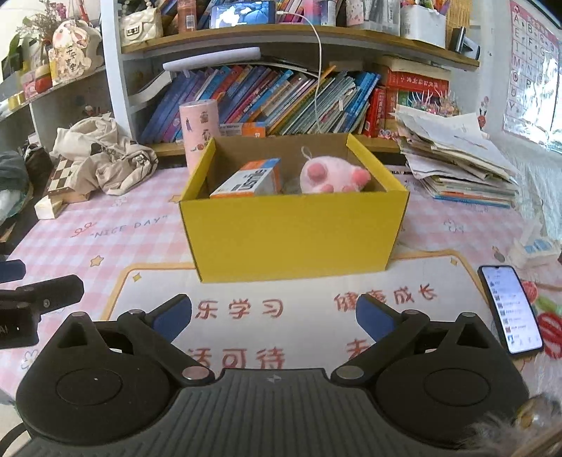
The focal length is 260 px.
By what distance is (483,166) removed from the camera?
0.372 metres

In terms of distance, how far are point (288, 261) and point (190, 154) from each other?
358mm

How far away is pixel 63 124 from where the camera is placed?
27.01 inches

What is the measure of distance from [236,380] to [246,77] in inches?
26.23

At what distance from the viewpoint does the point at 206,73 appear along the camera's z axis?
0.555m

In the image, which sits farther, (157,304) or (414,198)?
(414,198)

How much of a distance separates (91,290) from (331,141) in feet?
1.462

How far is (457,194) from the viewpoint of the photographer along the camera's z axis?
1.474 ft

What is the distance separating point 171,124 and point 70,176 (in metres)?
0.307

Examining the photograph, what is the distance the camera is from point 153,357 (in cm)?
6.1

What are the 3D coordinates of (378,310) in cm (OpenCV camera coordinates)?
(4.8, 3.4, 10.6)

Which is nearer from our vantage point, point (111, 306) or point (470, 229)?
point (111, 306)

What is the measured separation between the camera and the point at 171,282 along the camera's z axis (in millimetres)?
319

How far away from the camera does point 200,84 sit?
22.49 inches

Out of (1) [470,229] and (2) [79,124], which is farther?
(2) [79,124]

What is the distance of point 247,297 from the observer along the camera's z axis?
30.0 cm

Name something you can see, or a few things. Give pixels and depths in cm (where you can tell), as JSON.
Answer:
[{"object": "lit phone", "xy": [511, 308]}, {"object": "pink plush paw", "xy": [332, 176], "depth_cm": 30.9}]

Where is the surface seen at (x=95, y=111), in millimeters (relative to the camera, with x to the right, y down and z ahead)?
(-534, -372, 598)
